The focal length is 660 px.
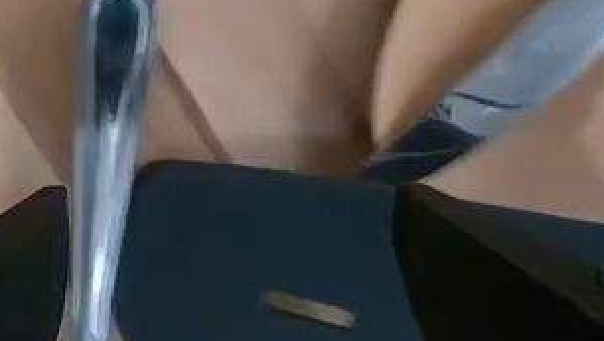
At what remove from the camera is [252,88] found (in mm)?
198

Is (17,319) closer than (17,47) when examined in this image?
Yes

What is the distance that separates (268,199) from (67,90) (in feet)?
0.226

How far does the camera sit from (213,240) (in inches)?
7.60

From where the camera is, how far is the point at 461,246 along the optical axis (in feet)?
0.301

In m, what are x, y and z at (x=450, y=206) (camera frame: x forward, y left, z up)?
(0.102, -0.021, -0.005)

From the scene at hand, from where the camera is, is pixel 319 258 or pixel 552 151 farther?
pixel 552 151

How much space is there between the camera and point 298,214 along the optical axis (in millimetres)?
187

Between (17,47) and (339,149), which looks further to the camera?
(339,149)

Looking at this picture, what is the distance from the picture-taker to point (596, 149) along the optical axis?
0.219 meters

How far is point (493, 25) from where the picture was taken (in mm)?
194

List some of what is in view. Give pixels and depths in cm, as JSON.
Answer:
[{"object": "silvery handle", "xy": [98, 116], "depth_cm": 17.5}]

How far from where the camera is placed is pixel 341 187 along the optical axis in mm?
184

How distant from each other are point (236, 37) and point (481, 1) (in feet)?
0.227

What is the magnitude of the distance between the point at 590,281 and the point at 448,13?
0.402 feet

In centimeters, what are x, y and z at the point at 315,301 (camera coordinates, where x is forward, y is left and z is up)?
(19.4, -0.3, -3.6)

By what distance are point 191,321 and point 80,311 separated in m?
0.035

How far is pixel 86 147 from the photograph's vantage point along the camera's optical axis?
0.179 metres
